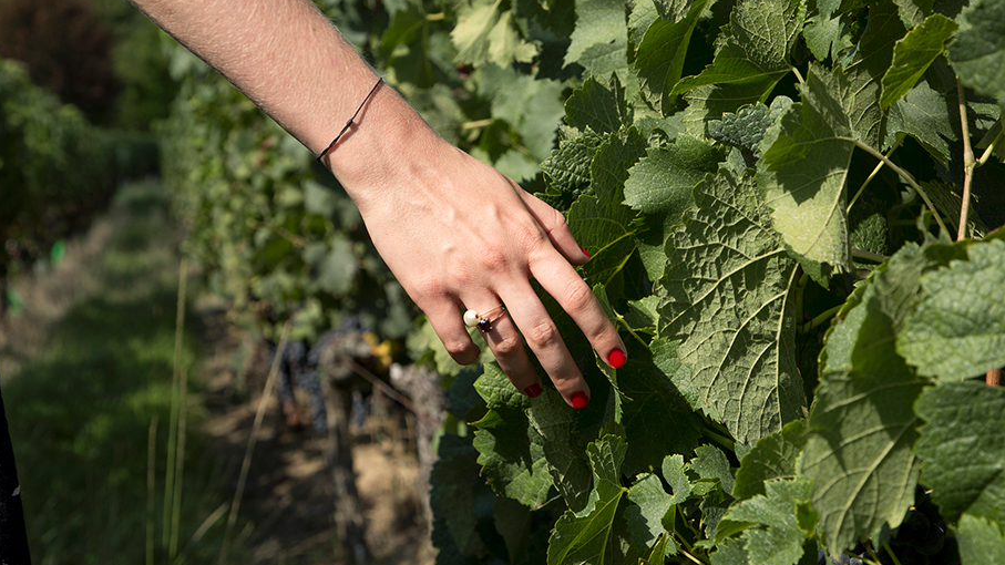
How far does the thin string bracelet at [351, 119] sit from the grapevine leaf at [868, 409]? 28.5 cm
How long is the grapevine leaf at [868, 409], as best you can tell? 12.5 cm
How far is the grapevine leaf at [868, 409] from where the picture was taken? 46.2 cm
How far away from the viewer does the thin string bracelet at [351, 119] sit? 58.7 cm
